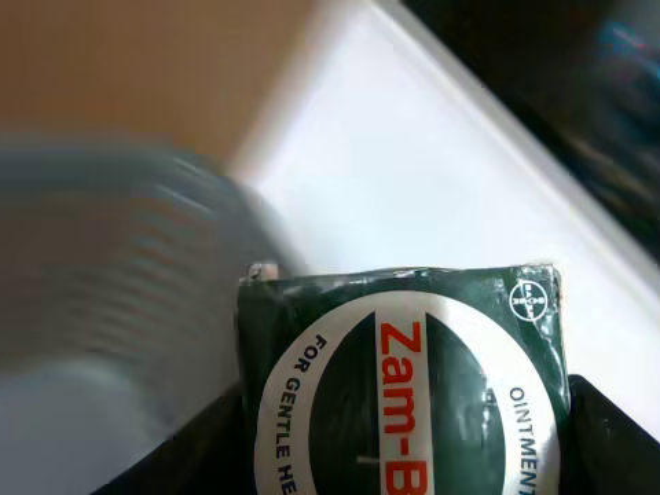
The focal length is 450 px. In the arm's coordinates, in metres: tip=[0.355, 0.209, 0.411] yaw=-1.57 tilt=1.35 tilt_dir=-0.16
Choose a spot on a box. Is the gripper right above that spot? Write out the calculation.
Box: at (400, 365)
Spot straight below the gripper: (392, 406)
Error right in the image ≈ -0.014 m
Error up in the image ≈ -0.008 m (measured parallel to the ground, though from here the point appears above the landing spot)
Image right, in the arm's axes = (cos(yaw), sin(yaw)) = (cos(-1.57), sin(-1.57)) = (0.001, -1.000)
Image up, in the arm's axes = (-sin(yaw), cos(yaw)) = (1.000, 0.001)
Move = error right × image right + error up × image up = -0.014 × (0.001, -1.000) + (-0.008) × (1.000, 0.001) = (-0.008, 0.014) m
Goal = tip + move = (0.355, 0.209) + (-0.008, 0.014) = (0.347, 0.223) m
Distance to move = √((-0.008)² + 0.014²) = 0.016 m
Lined up (within 0.02 m)? 0.016 < 0.02, so yes
